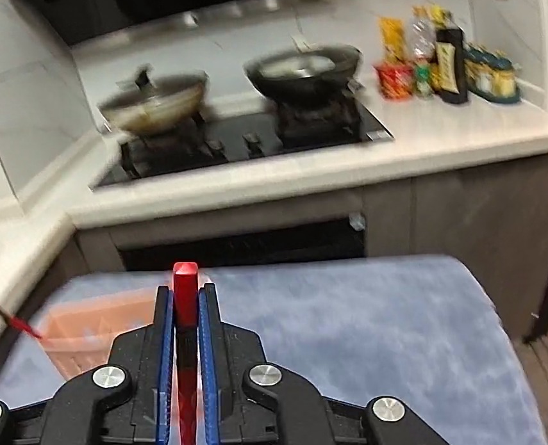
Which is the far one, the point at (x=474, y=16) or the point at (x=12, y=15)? the point at (x=474, y=16)
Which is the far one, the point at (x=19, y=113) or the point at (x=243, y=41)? the point at (x=243, y=41)
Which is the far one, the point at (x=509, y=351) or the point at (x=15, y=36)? the point at (x=15, y=36)
